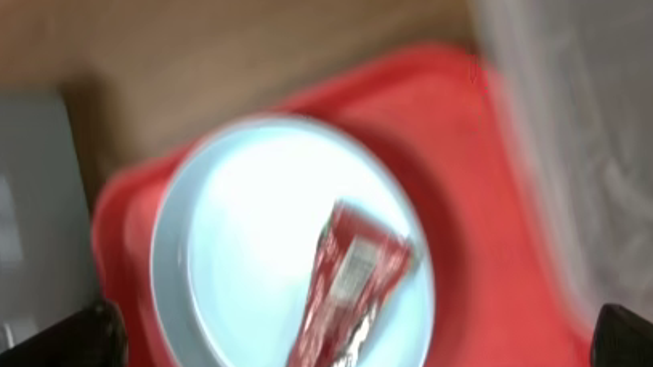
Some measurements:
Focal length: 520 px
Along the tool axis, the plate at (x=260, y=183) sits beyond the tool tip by 19.5 centimeters.
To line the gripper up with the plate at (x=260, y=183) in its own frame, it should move 5.8 centimeters to the left and 8.1 centimeters down.
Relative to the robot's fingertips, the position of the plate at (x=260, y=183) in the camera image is higher.
